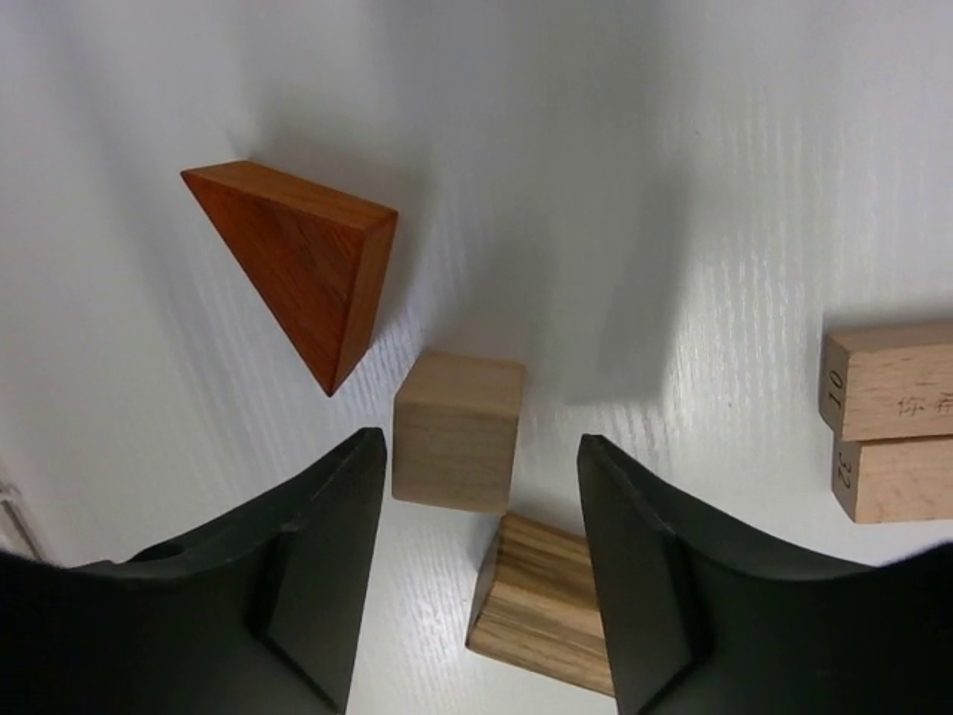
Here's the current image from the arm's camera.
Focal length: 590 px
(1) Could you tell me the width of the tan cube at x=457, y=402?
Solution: 2.9 cm
